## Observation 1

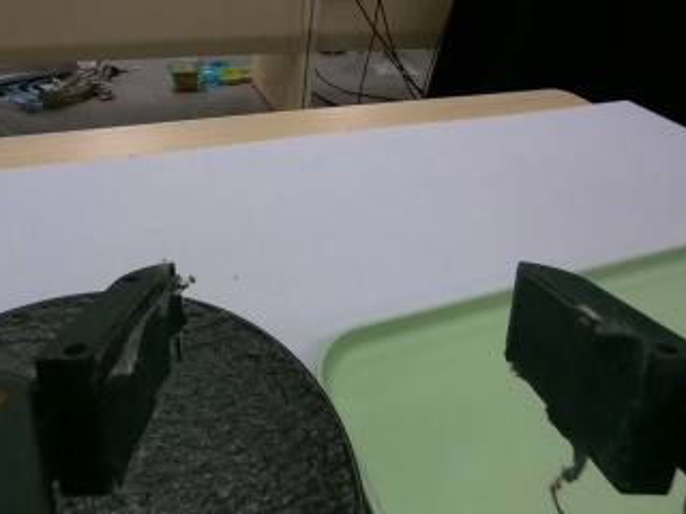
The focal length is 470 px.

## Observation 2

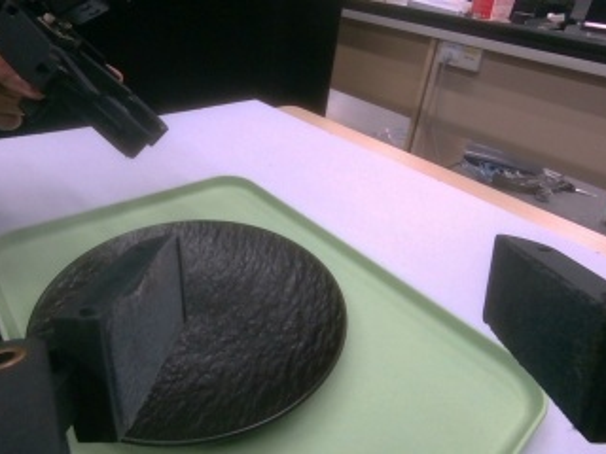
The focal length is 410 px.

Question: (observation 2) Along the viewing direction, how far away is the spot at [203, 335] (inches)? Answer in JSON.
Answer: {"answer_in": 11.0}

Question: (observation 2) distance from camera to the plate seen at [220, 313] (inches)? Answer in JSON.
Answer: {"answer_in": 11.6}

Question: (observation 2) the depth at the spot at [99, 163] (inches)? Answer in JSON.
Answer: {"answer_in": 19.5}

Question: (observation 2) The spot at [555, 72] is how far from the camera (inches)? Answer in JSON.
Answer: {"answer_in": 56.2}

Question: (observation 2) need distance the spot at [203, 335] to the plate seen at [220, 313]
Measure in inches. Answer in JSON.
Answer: {"answer_in": 0.9}

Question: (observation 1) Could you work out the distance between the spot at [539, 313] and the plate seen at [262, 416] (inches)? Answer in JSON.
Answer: {"answer_in": 5.9}

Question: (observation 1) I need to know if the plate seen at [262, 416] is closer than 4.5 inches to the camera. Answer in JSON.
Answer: {"answer": false}

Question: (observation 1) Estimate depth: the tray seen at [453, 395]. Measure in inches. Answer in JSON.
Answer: {"answer_in": 9.5}

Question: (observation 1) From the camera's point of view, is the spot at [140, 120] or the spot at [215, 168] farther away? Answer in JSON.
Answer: {"answer": "spot at [140, 120]"}

